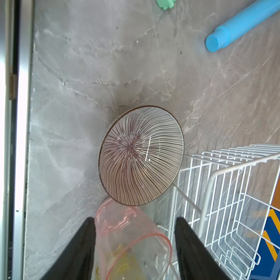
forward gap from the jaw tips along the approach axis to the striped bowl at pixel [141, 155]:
0.135 m
